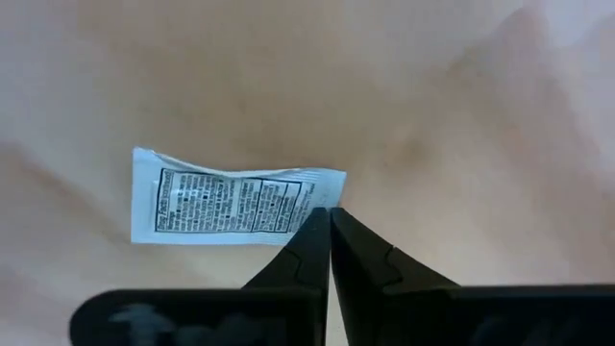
How far away does the point at (80, 265) sit from the point where this was shot? (Unit: centimeters)
10.8
Compute the norm of the vector from the point at (318, 76) to the point at (333, 50). (Unit: centimeters)
0.8
Now find how far the point at (365, 48) is from the point at (33, 187). (Unit: centimeters)
10.6
Need depth of the point at (114, 127) from the camera. (Unit: centimeters)
8.8
Give me the depth of the point at (38, 205). (Unit: centimeters)
9.7
